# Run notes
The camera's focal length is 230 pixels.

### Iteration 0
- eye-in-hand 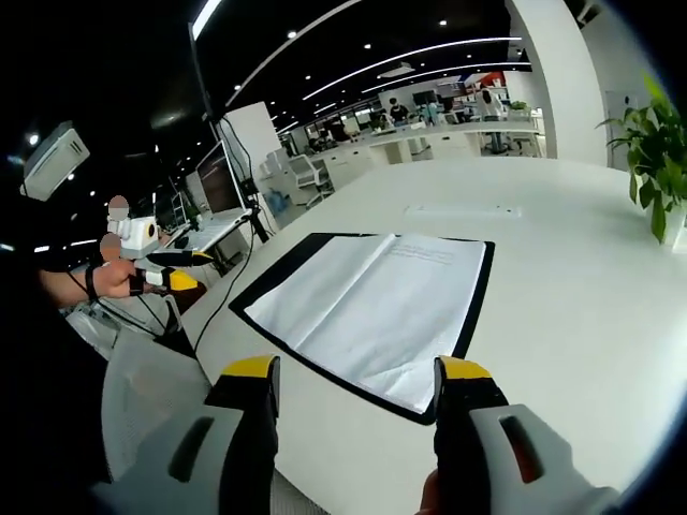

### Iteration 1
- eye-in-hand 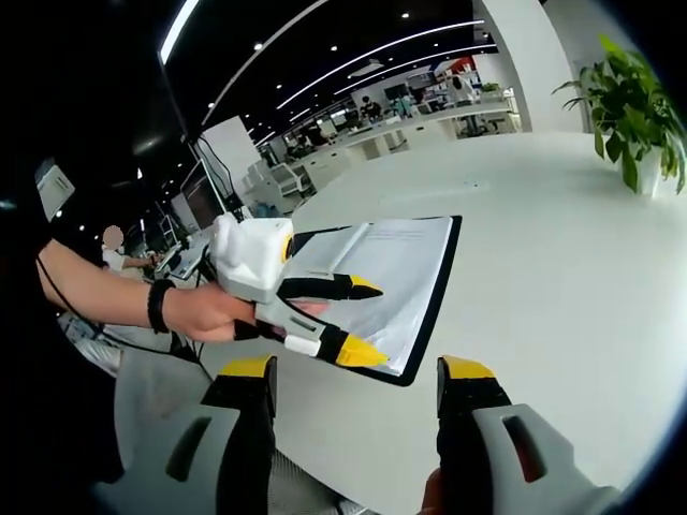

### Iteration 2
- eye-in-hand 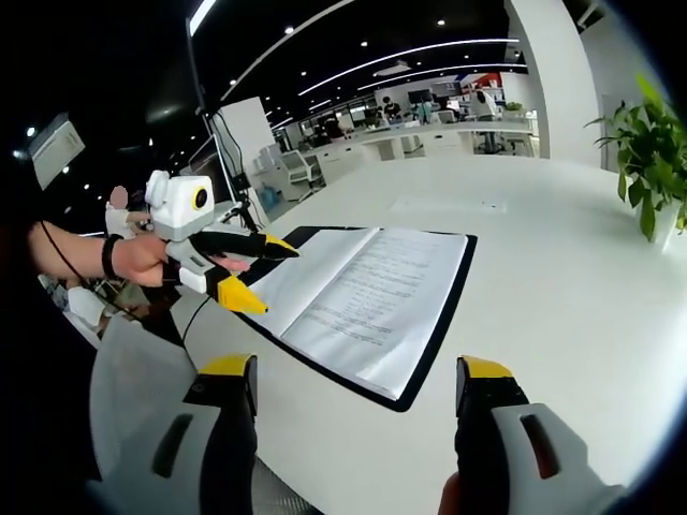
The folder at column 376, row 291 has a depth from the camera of 320mm.
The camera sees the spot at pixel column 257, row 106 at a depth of 3774mm.
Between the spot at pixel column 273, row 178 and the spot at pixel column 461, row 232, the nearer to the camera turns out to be the spot at pixel column 461, row 232.
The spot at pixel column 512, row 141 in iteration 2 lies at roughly 2801mm from the camera.
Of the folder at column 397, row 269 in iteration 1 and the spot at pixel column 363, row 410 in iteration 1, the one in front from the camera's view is the spot at pixel column 363, row 410 in iteration 1.
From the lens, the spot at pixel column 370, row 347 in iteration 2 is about 242mm away.
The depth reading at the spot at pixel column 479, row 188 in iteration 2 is 533mm.
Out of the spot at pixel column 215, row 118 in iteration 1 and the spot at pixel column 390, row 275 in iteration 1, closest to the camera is the spot at pixel column 390, row 275 in iteration 1.
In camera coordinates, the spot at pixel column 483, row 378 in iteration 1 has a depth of 69mm.
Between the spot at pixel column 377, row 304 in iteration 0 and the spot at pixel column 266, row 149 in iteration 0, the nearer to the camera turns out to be the spot at pixel column 377, row 304 in iteration 0.
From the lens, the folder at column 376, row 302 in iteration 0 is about 320mm away.
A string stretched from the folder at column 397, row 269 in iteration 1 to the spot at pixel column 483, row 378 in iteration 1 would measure 269mm.
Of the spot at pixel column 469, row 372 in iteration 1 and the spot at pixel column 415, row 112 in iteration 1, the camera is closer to the spot at pixel column 469, row 372 in iteration 1.
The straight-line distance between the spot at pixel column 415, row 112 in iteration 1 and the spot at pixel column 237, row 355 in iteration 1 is 3512mm.
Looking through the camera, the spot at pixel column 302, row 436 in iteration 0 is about 191mm away.
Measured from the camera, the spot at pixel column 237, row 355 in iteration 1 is 342mm away.
